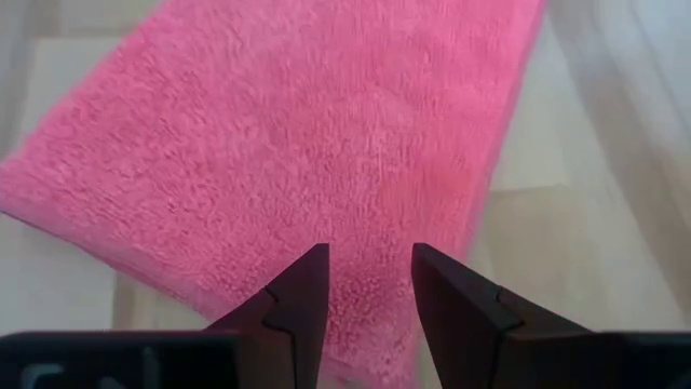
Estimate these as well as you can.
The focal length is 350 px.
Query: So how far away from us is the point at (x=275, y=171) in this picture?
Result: 0.135 metres
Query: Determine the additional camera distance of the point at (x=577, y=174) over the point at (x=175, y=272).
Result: 0.037 metres
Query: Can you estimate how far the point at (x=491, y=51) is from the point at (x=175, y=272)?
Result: 0.168 metres
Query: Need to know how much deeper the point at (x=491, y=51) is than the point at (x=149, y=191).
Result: 0.041 metres
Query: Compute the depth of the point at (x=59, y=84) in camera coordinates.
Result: 0.144 metres
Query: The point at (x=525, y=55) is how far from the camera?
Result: 0.172 metres
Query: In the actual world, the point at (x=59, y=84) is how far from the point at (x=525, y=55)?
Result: 0.211 metres
